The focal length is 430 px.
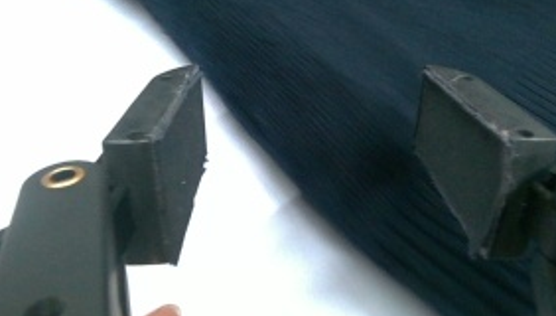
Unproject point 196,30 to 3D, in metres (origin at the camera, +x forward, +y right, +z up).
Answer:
(0.169, -0.033, 0.051)

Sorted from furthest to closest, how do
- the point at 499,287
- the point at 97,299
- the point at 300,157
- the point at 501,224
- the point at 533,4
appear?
1. the point at 533,4
2. the point at 300,157
3. the point at 499,287
4. the point at 501,224
5. the point at 97,299

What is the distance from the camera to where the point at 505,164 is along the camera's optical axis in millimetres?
75

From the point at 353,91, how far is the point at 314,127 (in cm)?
1.8

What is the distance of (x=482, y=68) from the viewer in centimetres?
16.2

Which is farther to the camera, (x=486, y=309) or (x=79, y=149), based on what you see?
(x=79, y=149)

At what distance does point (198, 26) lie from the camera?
17.0 centimetres

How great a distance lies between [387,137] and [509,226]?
0.055 meters

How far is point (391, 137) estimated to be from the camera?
129 millimetres

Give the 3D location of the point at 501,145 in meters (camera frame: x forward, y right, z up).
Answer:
(0.075, 0.040, 0.002)

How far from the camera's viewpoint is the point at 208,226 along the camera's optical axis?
0.136 m

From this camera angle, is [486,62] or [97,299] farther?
[486,62]

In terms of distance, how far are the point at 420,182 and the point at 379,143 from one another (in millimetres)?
17

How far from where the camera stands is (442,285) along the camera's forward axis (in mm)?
110

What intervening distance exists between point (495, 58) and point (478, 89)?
3.48 inches

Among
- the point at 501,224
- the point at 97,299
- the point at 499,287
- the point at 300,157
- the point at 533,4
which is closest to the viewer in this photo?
the point at 97,299

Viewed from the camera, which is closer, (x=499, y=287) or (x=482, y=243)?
(x=482, y=243)

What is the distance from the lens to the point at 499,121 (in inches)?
3.12

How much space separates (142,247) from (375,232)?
65 mm

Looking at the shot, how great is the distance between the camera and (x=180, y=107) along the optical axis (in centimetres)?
8.8

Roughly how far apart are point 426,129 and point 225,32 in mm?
94

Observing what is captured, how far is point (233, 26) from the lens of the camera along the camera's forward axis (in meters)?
0.165

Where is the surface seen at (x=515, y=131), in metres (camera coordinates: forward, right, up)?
(0.076, 0.043, 0.005)
